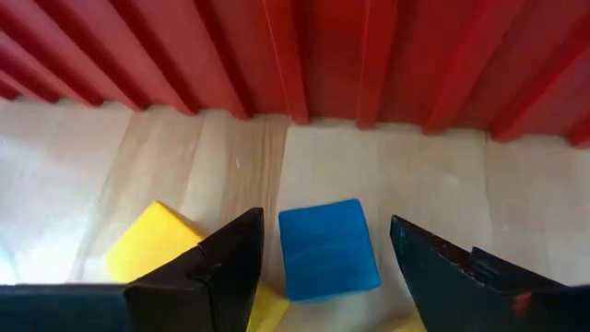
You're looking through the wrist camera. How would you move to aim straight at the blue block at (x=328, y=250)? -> 0.1 centimeters right, then 0.6 centimeters down
